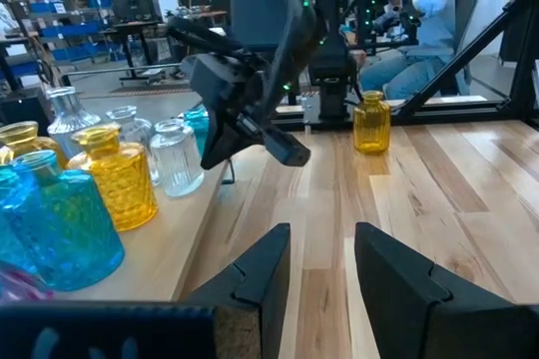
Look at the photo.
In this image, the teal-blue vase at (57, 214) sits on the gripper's left.
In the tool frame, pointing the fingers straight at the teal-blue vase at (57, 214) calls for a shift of 18.5 cm left and 4.6 cm down.
